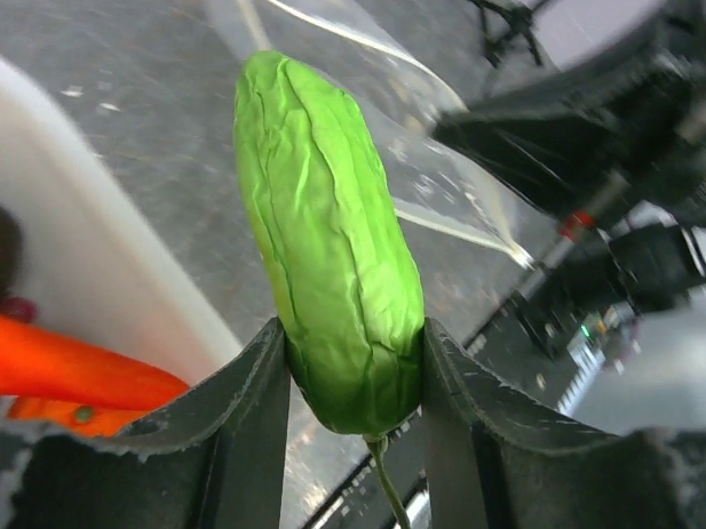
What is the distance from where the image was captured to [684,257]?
1.413 ft

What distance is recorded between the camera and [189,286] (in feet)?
0.712

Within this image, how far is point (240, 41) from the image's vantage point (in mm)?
438

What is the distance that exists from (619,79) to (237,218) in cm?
28.1

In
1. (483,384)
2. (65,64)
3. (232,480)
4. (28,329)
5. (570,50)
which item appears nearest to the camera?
(232,480)

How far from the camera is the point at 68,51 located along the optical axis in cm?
36.2

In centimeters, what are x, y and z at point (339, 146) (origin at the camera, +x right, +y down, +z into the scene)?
(-0.4, -3.2, 13.3)

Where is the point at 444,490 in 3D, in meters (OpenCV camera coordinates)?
(0.017, 0.041, 0.090)

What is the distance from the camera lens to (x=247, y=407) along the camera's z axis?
0.082 metres

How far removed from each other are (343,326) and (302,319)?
1.1 cm

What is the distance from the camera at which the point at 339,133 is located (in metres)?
0.135

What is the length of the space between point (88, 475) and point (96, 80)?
1.310 feet

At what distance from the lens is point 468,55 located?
1.955 feet

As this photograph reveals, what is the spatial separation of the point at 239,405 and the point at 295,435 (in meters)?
0.302

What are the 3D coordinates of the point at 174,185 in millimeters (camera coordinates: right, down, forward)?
(-134, -59, 373)

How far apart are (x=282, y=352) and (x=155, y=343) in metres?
0.143

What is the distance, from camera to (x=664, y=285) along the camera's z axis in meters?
0.437

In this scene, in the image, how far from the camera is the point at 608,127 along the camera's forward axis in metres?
0.204

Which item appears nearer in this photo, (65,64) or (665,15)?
(665,15)

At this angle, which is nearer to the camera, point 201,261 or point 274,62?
point 274,62

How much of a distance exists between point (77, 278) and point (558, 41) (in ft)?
2.330

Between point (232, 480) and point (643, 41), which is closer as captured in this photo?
point (232, 480)

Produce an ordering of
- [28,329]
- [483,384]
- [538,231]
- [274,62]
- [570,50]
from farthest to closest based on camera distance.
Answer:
[570,50]
[538,231]
[28,329]
[274,62]
[483,384]
